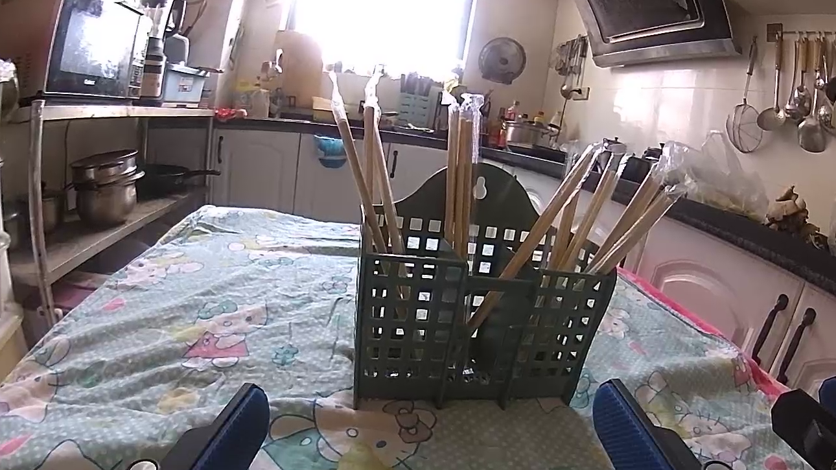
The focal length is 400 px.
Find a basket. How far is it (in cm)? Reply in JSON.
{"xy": [417, 349], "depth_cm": 25.6}
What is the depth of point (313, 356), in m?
0.299
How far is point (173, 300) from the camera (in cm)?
33.0
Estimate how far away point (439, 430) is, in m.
0.245
